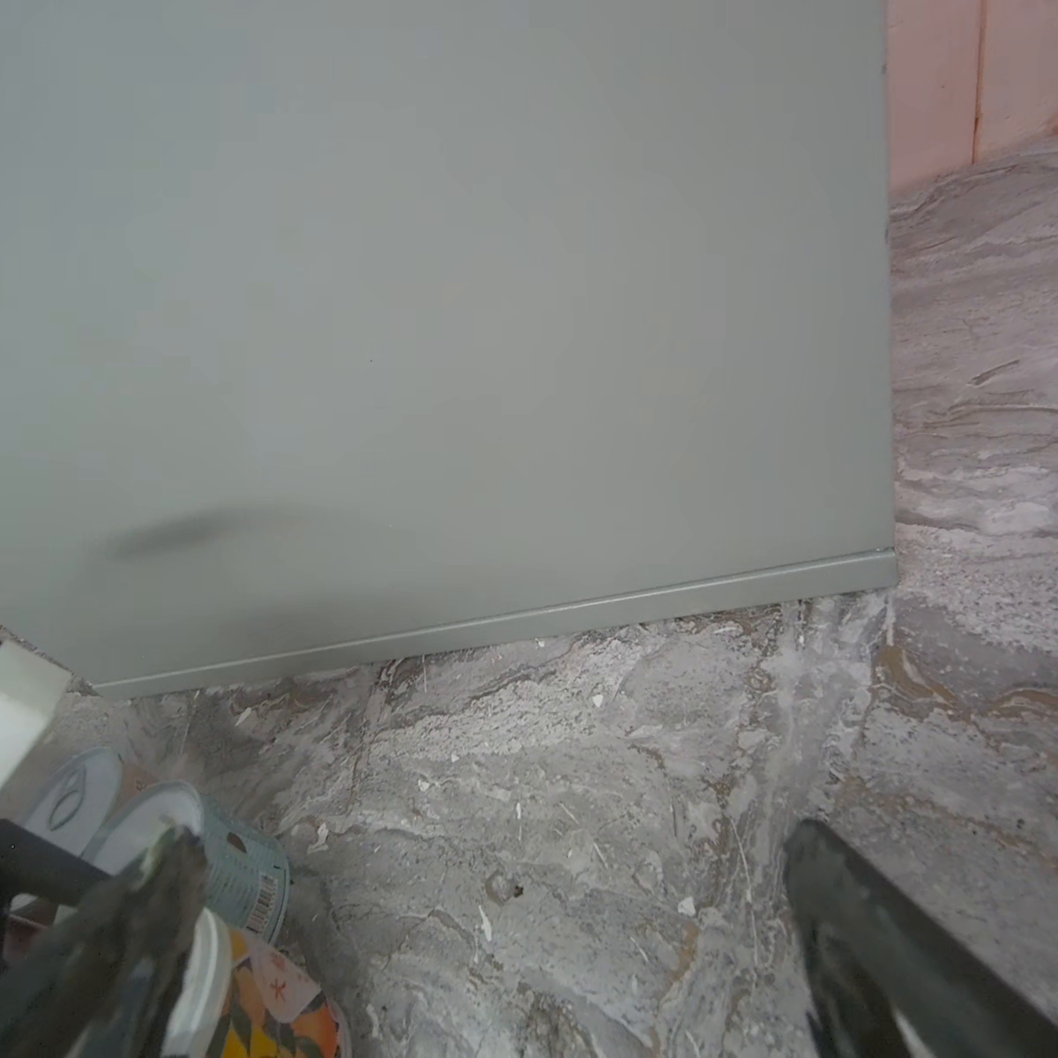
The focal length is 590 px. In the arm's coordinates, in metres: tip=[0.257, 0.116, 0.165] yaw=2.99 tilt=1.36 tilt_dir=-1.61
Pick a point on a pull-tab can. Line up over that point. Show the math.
Pull-tab can: at (76, 805)
Spot straight below the gripper: (703, 1047)
Offset right in the picture ≈ -0.277 m
Offset up in the picture ≈ 0.102 m
Picture right, in the arm's axes = (cos(yaw), sin(yaw)) = (cos(2.99), sin(2.99)) = (-0.989, 0.151)
Picture up, in the arm's axes = (-sin(yaw), cos(yaw)) = (-0.151, -0.989)
Move = offset right × picture right + offset up × picture up = -0.277 × (-0.989, 0.151) + 0.102 × (-0.151, -0.989) = (0.259, -0.143) m
New position = tip + move = (0.257, 0.116) + (0.259, -0.143) = (0.516, -0.027) m
Length of the move = √(0.259² + (-0.143)²) = 0.296 m
Lined up to begin with (within 0.02 m)? 0.296 ≥ 0.02, so no
